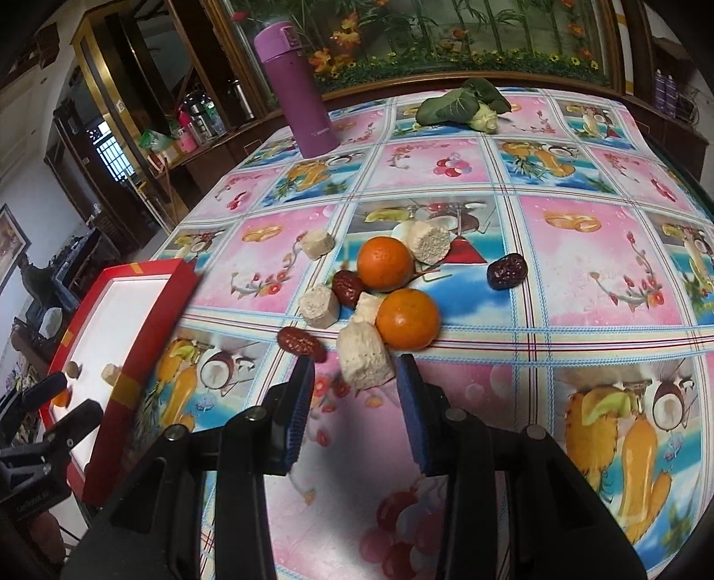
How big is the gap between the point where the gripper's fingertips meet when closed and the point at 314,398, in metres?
0.030

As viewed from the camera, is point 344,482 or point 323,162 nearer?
point 344,482

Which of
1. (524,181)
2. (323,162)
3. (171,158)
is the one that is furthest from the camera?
(171,158)

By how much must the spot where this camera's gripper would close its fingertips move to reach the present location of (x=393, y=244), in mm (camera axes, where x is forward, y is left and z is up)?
(24, -21, 65)

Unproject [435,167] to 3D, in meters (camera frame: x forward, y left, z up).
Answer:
(0.253, -0.084, 0.130)

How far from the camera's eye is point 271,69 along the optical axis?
26.8 cm

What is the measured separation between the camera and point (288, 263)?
221mm

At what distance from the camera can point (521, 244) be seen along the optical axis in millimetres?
160

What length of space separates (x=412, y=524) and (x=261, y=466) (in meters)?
0.073

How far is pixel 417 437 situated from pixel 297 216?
0.237 meters

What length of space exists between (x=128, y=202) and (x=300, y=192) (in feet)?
12.506

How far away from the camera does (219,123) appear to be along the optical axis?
125.7 cm

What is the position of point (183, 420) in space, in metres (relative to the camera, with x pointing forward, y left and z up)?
(0.148, 0.118, -0.088)

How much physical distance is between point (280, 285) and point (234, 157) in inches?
55.10

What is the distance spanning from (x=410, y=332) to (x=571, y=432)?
0.095 metres

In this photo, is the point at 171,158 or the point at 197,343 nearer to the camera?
the point at 197,343

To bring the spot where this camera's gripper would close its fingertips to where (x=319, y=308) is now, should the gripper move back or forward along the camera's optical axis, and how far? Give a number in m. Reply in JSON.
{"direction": "forward", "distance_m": 0.026}

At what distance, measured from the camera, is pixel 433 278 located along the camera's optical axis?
0.165 m

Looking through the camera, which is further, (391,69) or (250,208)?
(391,69)

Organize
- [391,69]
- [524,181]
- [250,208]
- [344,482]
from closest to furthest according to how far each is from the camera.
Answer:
[344,482] → [524,181] → [250,208] → [391,69]

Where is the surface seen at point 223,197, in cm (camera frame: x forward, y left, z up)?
(37.9, 20.6, 15.2)

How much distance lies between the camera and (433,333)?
0.418 ft

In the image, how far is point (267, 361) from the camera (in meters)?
0.162

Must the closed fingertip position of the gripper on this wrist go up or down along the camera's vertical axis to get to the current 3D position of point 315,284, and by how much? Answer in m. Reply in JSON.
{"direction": "up", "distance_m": 0.043}

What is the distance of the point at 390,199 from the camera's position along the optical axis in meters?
0.234

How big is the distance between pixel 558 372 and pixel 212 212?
0.432 meters

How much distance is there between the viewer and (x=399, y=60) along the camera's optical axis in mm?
864
